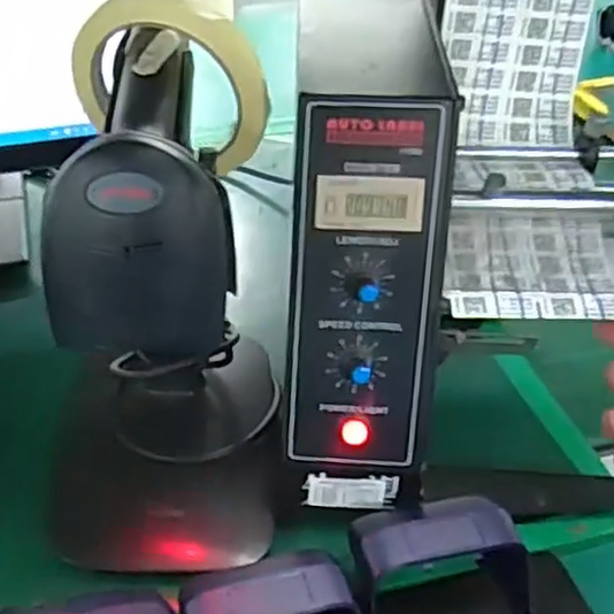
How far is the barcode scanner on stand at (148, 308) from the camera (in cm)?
38.1
